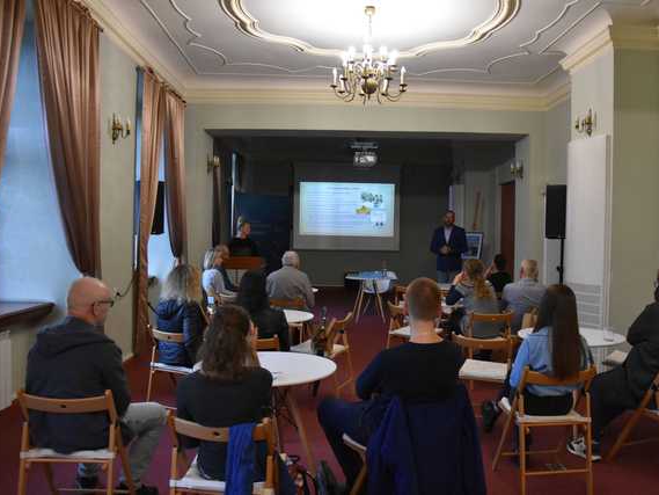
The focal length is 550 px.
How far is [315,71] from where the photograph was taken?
7167 millimetres

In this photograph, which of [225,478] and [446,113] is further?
[446,113]

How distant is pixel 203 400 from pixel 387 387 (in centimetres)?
72

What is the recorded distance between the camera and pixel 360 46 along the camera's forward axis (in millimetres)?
6293

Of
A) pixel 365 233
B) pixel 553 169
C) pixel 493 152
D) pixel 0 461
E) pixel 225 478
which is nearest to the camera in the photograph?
pixel 225 478

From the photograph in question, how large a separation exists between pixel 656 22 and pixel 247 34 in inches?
159

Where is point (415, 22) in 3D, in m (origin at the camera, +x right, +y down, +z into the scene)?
(0.84, -2.19, 5.38)

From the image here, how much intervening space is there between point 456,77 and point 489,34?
5.44 ft

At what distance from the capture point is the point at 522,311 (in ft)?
16.2

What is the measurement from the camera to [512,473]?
321cm

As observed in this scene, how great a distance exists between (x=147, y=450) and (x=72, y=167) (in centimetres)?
238

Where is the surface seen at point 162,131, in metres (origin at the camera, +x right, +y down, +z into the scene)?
(-1.97, -1.37, 6.61)

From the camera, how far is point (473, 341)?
3.65 m

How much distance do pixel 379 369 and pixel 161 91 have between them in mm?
5358

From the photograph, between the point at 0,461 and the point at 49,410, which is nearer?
the point at 49,410

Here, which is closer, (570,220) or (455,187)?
(570,220)

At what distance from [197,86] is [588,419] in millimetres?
6747

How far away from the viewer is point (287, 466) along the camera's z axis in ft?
8.02

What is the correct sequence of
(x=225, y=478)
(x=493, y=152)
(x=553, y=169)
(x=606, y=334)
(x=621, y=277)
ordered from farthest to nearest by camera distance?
1. (x=493, y=152)
2. (x=553, y=169)
3. (x=621, y=277)
4. (x=606, y=334)
5. (x=225, y=478)

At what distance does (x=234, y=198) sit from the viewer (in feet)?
37.8

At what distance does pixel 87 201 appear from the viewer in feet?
14.6

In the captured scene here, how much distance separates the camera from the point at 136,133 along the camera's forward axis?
19.8 feet

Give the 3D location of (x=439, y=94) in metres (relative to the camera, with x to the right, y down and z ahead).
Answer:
(1.57, -2.18, 7.87)
